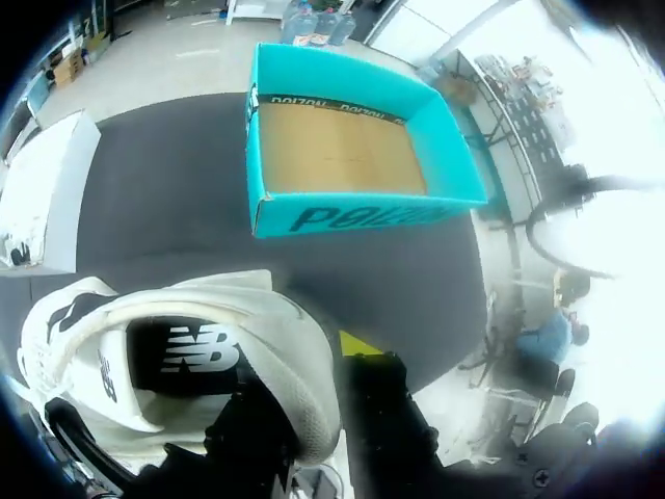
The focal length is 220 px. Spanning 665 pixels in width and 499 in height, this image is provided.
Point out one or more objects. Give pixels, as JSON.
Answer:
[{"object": "teal cardboard shoebox", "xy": [353, 213]}]

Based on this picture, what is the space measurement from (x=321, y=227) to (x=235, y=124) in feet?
0.87

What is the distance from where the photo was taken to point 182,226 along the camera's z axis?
0.953 feet

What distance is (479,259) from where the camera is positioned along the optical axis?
0.54 meters

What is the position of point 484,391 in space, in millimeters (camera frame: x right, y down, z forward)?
(1789, 1583, 1594)

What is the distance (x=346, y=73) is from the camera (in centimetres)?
31.0

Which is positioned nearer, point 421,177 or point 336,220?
point 336,220

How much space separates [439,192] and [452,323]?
31.9 centimetres

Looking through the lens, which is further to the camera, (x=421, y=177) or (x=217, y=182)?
(x=421, y=177)

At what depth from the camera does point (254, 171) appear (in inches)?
8.34

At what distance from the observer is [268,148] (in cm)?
35.0

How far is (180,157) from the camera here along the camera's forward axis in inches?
11.76

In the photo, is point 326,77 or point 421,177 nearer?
point 326,77

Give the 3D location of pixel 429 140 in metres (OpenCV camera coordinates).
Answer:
(0.246, -0.260, 0.431)

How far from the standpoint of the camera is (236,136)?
34.1 centimetres

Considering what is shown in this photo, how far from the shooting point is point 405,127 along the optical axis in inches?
19.25

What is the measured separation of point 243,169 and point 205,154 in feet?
0.27

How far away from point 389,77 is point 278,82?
215 millimetres
